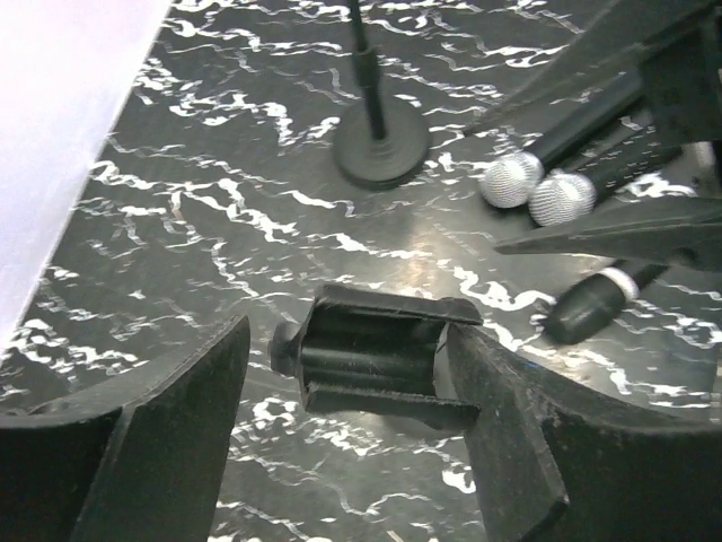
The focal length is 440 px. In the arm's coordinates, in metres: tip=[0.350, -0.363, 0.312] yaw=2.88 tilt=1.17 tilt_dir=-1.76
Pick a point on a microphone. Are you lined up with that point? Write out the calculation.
Microphone: at (590, 305)
Spot straight below the gripper: (347, 328)
Offset right in the picture: about 0.168 m
Offset up in the picture: about 0.058 m
Picture right, in the arm's axes = (cos(yaw), sin(yaw)) = (cos(2.88), sin(2.88)) = (-0.966, 0.259)
Picture up, in the arm's axes = (-sin(yaw), cos(yaw)) = (-0.259, -0.966)
Move = offset right * picture right + offset up * picture up = 0.168 * (-0.966, 0.259) + 0.058 * (-0.259, -0.966) = (-0.177, -0.013) m
Target = tip + move = (0.350, -0.363) + (-0.177, -0.013) = (0.173, -0.376) m
Length of the move = sqrt((-0.177)^2 + (-0.013)^2) = 0.177 m
Lined up (within 0.02 m)? 0.177 >= 0.02, so no
